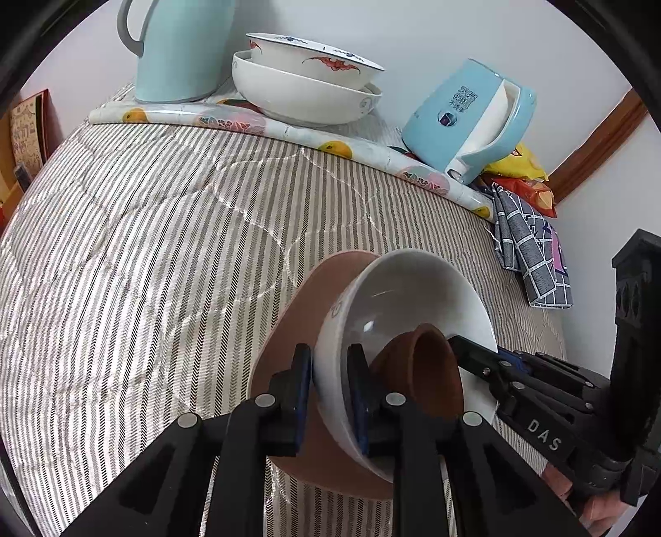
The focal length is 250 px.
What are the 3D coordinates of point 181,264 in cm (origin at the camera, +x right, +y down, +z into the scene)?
(-10.3, -1.6, 15.9)

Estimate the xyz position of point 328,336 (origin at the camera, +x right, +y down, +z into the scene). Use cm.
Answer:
(0.1, 1.9, 9.9)

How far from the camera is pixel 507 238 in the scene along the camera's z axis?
0.30 metres

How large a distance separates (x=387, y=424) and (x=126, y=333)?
0.16 metres

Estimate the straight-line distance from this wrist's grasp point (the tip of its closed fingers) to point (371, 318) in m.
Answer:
0.03

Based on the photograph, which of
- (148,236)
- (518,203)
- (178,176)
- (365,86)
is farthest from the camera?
(518,203)

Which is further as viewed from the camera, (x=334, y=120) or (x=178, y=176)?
(x=334, y=120)

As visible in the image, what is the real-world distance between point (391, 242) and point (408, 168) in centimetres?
11.5

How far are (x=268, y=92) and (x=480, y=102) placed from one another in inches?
10.72

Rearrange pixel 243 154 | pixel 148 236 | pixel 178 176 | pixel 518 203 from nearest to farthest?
pixel 148 236
pixel 178 176
pixel 243 154
pixel 518 203

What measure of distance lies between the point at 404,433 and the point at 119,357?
16.5cm

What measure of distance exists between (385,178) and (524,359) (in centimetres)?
24.8

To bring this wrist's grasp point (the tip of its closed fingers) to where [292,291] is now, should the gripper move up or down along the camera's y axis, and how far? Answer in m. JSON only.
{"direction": "up", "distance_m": 0.032}

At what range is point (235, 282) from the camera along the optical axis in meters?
0.17

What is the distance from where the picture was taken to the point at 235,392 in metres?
0.14

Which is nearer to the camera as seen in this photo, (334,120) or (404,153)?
(334,120)

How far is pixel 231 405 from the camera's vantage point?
0.14 m

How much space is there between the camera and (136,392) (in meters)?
0.11

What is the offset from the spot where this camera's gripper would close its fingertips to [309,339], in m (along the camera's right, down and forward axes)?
(-0.008, -0.010, -0.011)

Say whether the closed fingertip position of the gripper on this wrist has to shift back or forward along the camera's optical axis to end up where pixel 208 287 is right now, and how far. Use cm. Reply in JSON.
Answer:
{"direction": "forward", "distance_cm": 2.9}

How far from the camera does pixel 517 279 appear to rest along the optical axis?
1.082ft

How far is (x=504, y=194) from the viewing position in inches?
11.87

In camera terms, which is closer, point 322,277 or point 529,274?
point 322,277

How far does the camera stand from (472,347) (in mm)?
137

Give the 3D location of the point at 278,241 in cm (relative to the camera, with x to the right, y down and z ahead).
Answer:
(-3.8, -3.6, 19.5)

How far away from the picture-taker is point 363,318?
13.9 cm

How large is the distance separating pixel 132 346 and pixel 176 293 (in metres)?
0.05
